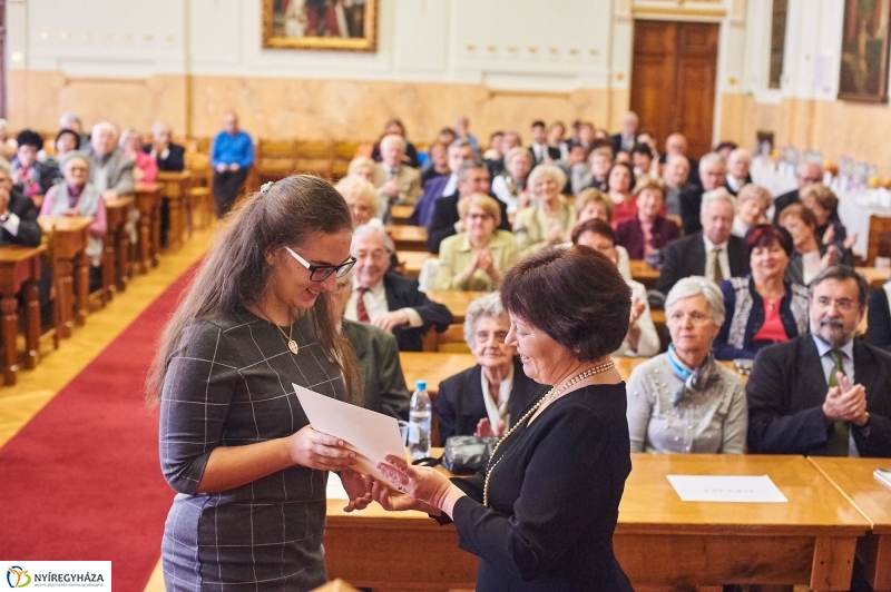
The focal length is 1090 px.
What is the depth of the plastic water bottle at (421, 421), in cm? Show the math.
Edge pixels: (422, 380), (418, 459)
Real size ≈ 31.8 cm
Size in the image = √((422 - 418)² + (459 - 380)²) = 79 px
Depth = focal length × real size / size in the image = 1090 × 31.8 / 79 = 438.8 cm
